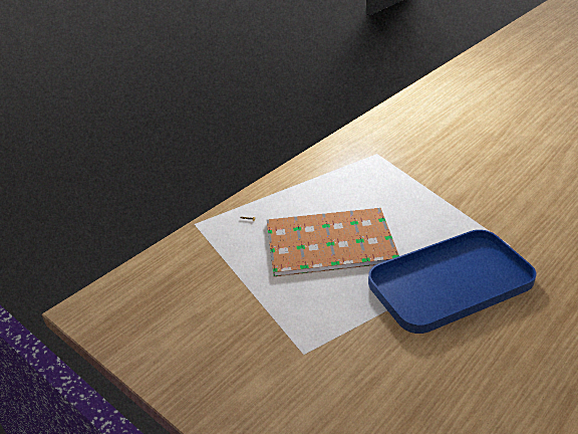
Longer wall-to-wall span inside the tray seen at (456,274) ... 0.239 m
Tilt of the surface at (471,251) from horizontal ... 0°
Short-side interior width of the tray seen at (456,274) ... 0.140 m
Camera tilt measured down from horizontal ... 37°
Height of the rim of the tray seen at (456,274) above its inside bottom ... 0.015 m
